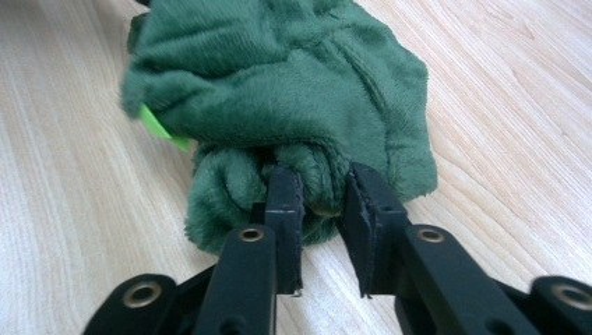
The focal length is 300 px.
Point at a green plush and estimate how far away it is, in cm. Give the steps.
Pixel: (284, 80)
Endpoints: (163, 128), (425, 104)
Size in the image = √((425 - 163)² + (128 - 104)²) = 263 px
Real size ≈ 10.9 cm
Distance from the camera = focal length · real size / size in the image = 300 · 10.9 / 263 = 12.4 cm
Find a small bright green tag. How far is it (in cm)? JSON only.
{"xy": [148, 119], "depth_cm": 12.0}
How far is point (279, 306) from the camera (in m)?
0.130
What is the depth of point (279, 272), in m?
0.077
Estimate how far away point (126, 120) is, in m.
0.161
